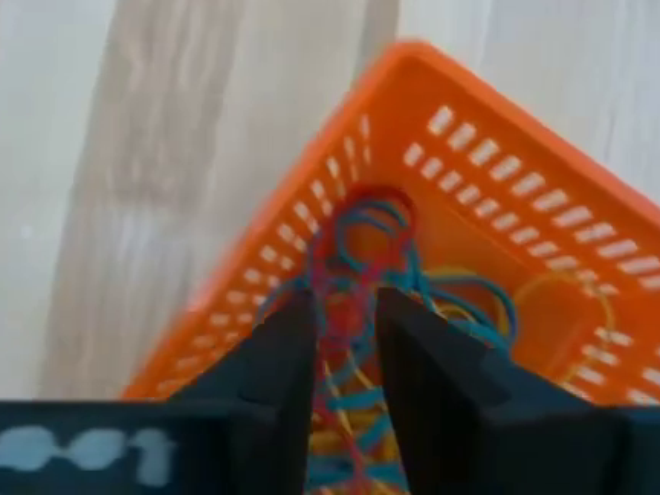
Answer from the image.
if the hand moves 5.5 centimeters straight ahead, does it still fall short of the orange bin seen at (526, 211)
Write 1 for yes and 0 for no.
Answer: 0
Relative to my gripper, is the orange bin on the left or the right?
Answer: right
How far up or down in the gripper frame must the TCP shift to be aligned with the orange bin in centimetres?
Answer: up 1.1 centimeters
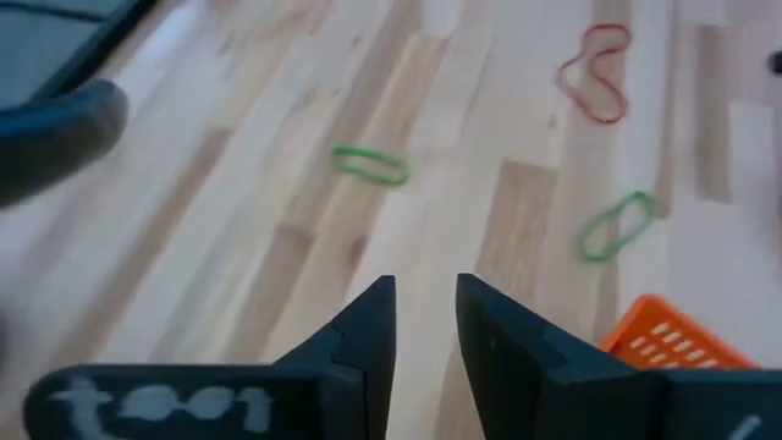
if the hand moves 5 centimeters straight ahead, does it still fall short of the orange bin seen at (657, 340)
Write 1 for yes and 0 for no.
Answer: 1
Relative to my gripper, is the orange bin on the left or the right?
Answer: right
How far up or down in the gripper frame must the TCP shift to be aligned with the orange bin in centimetres?
Answer: down 9.2 centimeters
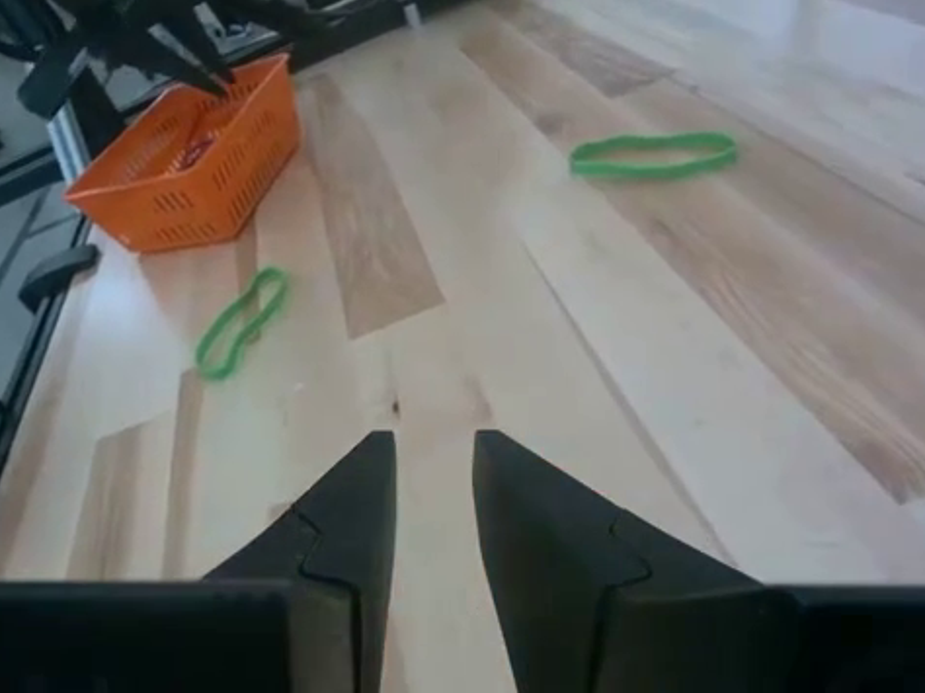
if the hand moves 11 centimeters straight ahead, does it still fall short of the orange bin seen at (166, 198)
Write 1 for yes and 0 for no.
Answer: 1
Relative to my gripper, is the orange bin on the left or the right?
Answer: left
How far up or down in the gripper frame must the TCP shift to be aligned with the orange bin in centimetres?
Answer: up 0.7 centimeters
